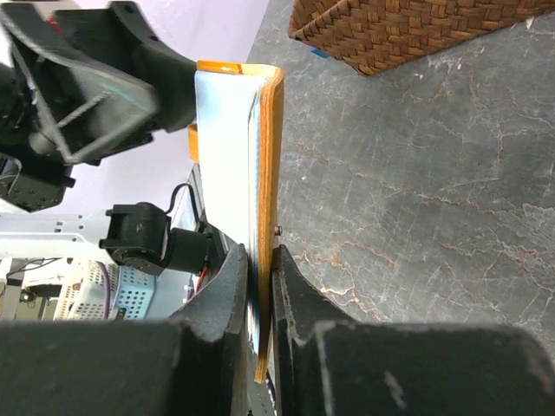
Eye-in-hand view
Which has the lower depth value, point column 383, row 88 or point column 40, row 89?

Point column 40, row 89

What's the straight distance from point column 383, row 88 over to point column 21, row 315?

49.4 inches

Going by depth from the camera, is point column 545, row 275 the nearer one relative to point column 196, row 233?

Yes

Give me the depth of point column 185, row 279.

26.9 inches

Quick one: point column 154, row 373 or point column 21, row 315, which is farther out from the camera?

Point column 21, row 315

How much distance lies between point column 185, row 279 and point column 40, row 89, point to point?

19.9 inches

Length of the straight line joining point column 154, row 373 and point column 545, row 275?

7.5 inches

